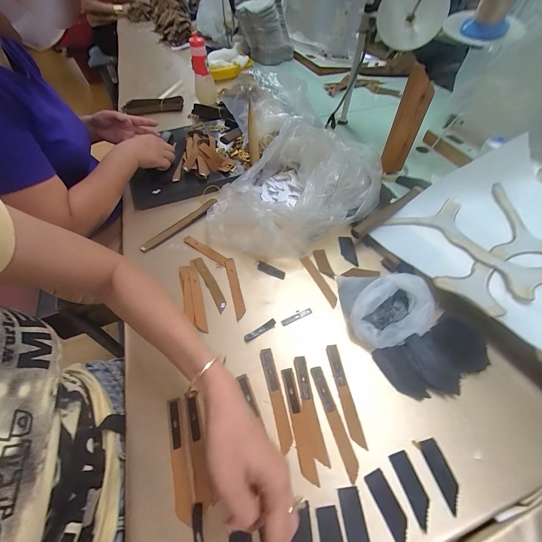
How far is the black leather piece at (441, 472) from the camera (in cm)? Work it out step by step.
Edge pixels: (419, 441), (456, 515)
Actual span: about 9.4 cm
Apparent span = sqrt((456 - 419)^2 + (515 - 441)^2) = 83 px
Focal length: about 260 px
Depth = focal length * actual span / apparent span = 260 * 9.4 / 83 = 29.4 cm
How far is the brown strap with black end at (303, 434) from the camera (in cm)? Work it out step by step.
Edge pixels: (285, 368), (312, 484)
Actual span: about 15.0 cm
Apparent span = sqrt((312 - 285)^2 + (484 - 368)^2) = 119 px
Depth = focal length * actual span / apparent span = 260 * 15.0 / 119 = 32.8 cm
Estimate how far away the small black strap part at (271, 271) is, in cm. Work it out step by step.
Edge pixels: (257, 264), (284, 277)
Actual span: about 5.5 cm
Apparent span = sqrt((284 - 257)^2 + (277 - 264)^2) = 30 px
Depth = focal length * actual span / apparent span = 260 * 5.5 / 30 = 47.7 cm
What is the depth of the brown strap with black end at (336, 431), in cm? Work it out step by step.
Edge pixels: (315, 367), (356, 479)
Actual span: about 15.1 cm
Apparent span = sqrt((356 - 315)^2 + (479 - 367)^2) = 119 px
Depth = focal length * actual span / apparent span = 260 * 15.1 / 119 = 33.0 cm
